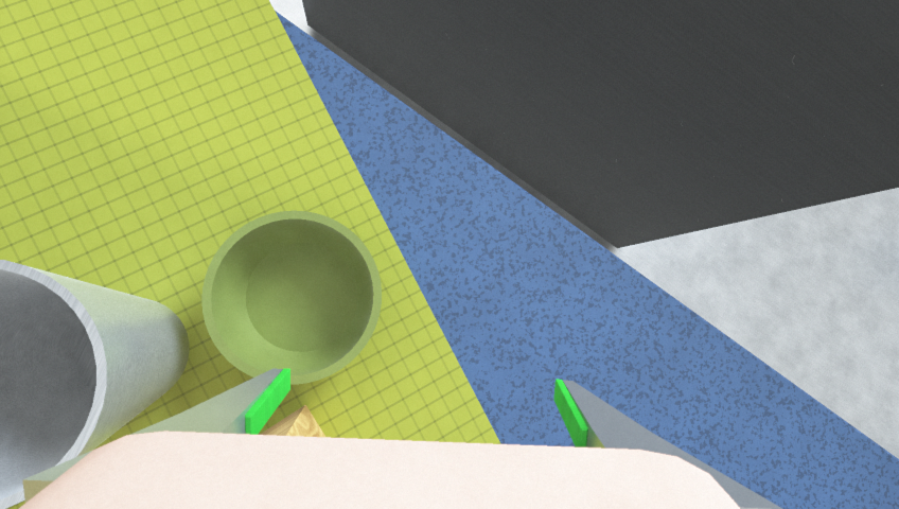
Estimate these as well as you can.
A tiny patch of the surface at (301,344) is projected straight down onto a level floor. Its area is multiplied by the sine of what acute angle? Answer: 90°.
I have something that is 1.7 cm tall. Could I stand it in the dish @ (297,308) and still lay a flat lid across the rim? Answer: Yes.
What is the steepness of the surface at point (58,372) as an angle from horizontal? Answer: 83°.
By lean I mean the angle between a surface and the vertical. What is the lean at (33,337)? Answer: 7°.
